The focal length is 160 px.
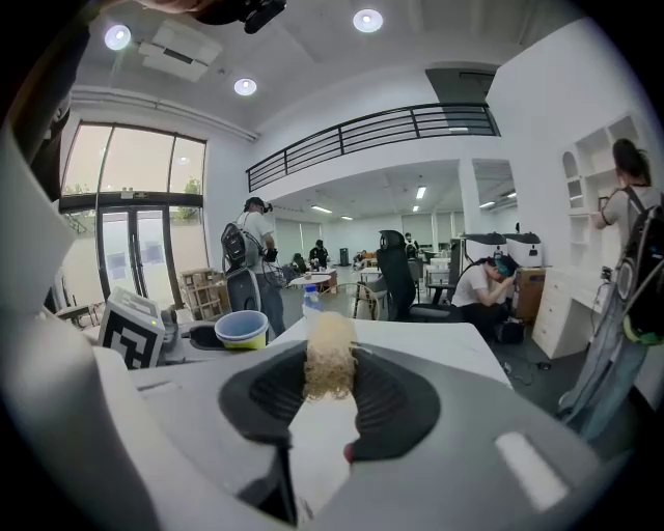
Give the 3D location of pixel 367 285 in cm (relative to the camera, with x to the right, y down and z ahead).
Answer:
(36.0, 22.2, 161.0)

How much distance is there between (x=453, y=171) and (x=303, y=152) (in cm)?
341.4

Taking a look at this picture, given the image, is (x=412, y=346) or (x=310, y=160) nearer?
(x=412, y=346)

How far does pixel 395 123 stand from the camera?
2.261m

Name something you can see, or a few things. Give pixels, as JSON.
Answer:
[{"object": "brush", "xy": [331, 365]}]

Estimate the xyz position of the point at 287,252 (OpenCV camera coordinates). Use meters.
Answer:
(-1.691, -0.449, 5.648)

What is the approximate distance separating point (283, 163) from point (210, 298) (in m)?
3.424

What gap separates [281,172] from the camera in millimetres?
3497

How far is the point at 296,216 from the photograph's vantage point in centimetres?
572.5

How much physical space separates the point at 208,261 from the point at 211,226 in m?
0.904

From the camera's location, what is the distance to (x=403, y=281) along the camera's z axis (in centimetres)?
116.3

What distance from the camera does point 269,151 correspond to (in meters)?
3.594

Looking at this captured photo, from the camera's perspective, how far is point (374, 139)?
2485 millimetres

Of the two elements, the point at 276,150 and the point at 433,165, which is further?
the point at 276,150

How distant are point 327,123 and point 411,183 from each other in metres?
2.453

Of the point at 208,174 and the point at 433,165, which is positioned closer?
the point at 433,165

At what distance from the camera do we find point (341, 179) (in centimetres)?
293.1

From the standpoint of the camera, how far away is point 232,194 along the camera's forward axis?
3.637 meters
